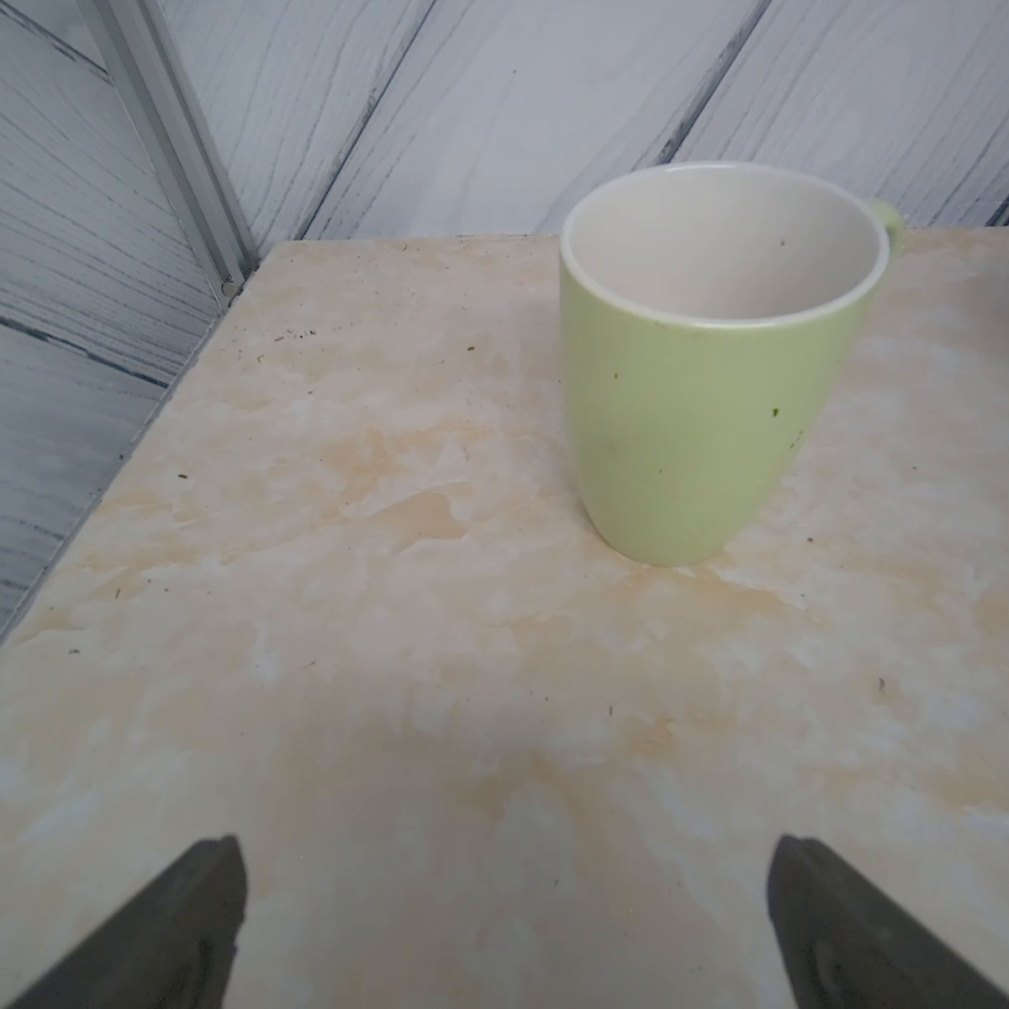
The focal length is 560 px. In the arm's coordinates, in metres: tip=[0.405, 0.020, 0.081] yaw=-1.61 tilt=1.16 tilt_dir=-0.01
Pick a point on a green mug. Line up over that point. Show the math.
Green mug: at (702, 394)
Going straight down, the gripper lands at: (502, 910)
Error right in the picture ≈ 0.055 m
Error up in the picture ≈ 0.089 m
Picture right, in the arm's axes = (cos(yaw), sin(yaw)) = (cos(-1.61), sin(-1.61)) = (-0.039, -0.999)
Picture up, in the arm's axes = (-sin(yaw), cos(yaw)) = (0.999, -0.039)
Move = error right · picture right + error up · picture up = 0.055 · (-0.039, -0.999) + 0.089 · (0.999, -0.039) = (0.087, -0.058) m
Target = tip + move = (0.405, 0.020) + (0.087, -0.058) = (0.492, -0.038) m
Distance to move = √(0.087² + (-0.058)²) = 0.105 m
Lined up before the move (within 0.02 m)? 0.105 ≥ 0.02, so no
